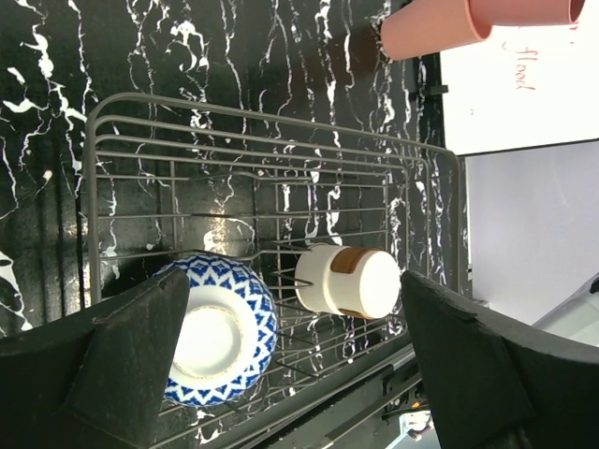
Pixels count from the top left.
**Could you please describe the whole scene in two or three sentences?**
A wire rack sits on a dark surface with white marble-like veins, holding a round blue-and-white dish and a cream cup with a brown patch. Two dark gripper fingers reach in from the lower edge. Pinkish cups and a white panel with red handwriting are at the upper right.

**How far is the fingertip position from the rack at (281, 158), in m?**
0.272

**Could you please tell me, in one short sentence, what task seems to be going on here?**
A gripper seems to be placing dishes in a wire rack or taking them out.

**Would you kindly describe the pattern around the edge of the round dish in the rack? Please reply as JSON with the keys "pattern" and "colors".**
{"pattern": "zigzag, triangle-like band", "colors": ["blue", "white"]}

**Given the gripper's current pointing direction, how far ahead of the fingertips is the bowl at (216, 341), in m?**
0.015

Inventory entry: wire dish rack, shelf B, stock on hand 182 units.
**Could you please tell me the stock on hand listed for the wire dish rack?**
182 units

